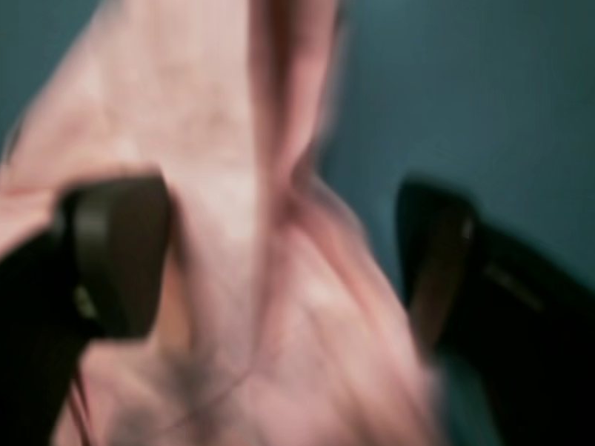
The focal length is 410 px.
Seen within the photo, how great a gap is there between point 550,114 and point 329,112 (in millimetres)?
73

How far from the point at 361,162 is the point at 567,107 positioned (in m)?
0.065

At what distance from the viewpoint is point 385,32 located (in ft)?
0.470

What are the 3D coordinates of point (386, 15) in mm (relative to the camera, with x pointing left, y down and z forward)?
(-31, -72, 142)

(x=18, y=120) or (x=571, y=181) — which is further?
(x=18, y=120)

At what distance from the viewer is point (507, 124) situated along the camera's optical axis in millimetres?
129

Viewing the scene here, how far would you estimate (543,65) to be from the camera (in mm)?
122

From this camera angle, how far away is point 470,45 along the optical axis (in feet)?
0.428

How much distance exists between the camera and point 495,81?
129mm

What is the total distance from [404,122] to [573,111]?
0.049 metres

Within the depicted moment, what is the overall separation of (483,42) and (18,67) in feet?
1.010

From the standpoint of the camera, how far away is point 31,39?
268mm

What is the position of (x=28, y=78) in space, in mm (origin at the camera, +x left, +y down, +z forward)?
(191, -103, 278)

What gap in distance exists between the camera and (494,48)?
0.416 ft

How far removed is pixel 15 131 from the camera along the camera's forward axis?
30.2 cm

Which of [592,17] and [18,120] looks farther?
[18,120]

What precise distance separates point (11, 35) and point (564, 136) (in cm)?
34.4

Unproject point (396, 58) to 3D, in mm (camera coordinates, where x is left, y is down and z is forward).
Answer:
(-34, -57, 143)

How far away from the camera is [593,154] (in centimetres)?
12.0
